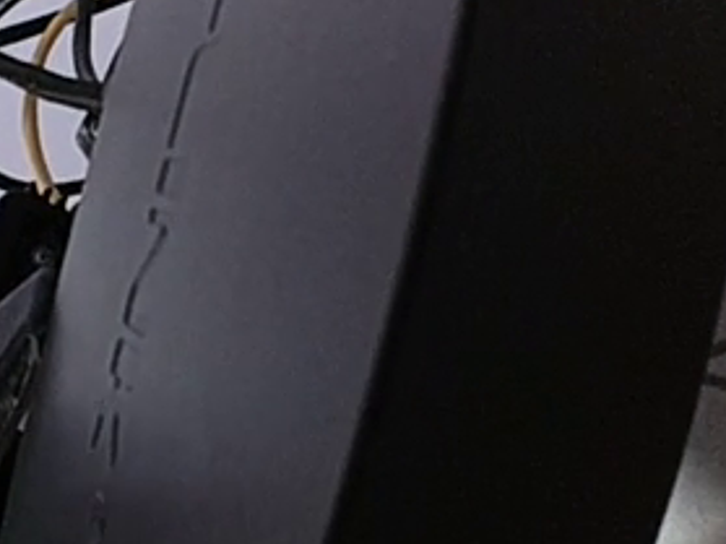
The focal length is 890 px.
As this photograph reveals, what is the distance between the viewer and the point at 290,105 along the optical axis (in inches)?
2.53

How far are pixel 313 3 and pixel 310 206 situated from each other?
0.018 meters

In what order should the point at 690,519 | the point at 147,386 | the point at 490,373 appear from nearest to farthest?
the point at 490,373
the point at 147,386
the point at 690,519

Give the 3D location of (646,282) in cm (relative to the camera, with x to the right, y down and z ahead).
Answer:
(1.7, 0.1, 5.1)

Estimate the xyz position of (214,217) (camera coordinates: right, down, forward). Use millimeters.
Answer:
(-12, -5, 73)

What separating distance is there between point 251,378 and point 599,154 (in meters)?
0.027

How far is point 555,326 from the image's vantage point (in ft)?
0.160

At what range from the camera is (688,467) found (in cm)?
10.3

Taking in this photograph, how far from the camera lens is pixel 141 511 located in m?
0.071

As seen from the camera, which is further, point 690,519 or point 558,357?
point 690,519

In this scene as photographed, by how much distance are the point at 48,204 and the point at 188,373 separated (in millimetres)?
190

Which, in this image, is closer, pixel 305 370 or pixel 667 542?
pixel 305 370

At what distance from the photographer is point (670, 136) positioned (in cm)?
5.1

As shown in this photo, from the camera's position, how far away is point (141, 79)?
0.370 feet

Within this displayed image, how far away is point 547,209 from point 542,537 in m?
0.018

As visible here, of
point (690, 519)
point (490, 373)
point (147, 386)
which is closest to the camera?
point (490, 373)

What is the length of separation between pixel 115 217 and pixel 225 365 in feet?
0.157

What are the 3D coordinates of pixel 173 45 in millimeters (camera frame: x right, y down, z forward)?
(-22, -27, 101)

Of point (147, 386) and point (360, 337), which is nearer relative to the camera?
point (360, 337)

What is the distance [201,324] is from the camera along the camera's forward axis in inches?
2.77

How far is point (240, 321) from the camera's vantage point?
6.3 centimetres

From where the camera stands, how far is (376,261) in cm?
4.8
